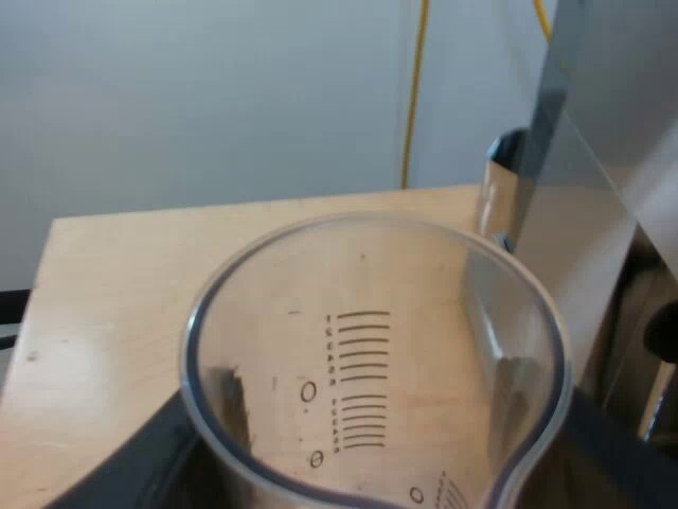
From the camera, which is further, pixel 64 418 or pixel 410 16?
pixel 410 16

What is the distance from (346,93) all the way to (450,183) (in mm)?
286

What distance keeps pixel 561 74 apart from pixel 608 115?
0.054 meters

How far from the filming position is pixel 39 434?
1.467 feet

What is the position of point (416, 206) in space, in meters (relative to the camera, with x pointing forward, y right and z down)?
(0.611, 0.066, -0.062)

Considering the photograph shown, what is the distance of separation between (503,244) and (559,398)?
391 mm

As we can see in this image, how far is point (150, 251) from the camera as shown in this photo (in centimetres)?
57.4

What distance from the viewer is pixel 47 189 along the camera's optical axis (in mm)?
1093

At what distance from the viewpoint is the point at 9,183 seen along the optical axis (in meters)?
1.074

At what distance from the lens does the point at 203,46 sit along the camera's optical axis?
95.2cm

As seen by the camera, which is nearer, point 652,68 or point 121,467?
point 121,467

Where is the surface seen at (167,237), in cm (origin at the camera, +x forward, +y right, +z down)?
(58.6, -16.3, -3.1)

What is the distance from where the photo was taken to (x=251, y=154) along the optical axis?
3.574 feet

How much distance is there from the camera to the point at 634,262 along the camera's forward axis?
280 mm

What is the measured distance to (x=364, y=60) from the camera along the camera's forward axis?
3.279ft

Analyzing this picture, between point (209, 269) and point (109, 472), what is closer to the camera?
point (109, 472)

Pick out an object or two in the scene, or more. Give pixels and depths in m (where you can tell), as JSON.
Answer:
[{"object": "wooden counter", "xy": [127, 276], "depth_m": 0.554}, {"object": "measuring glass", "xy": [371, 360]}, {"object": "espresso machine", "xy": [583, 212], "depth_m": 0.314}]

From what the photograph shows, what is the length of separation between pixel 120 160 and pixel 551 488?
107.7 centimetres
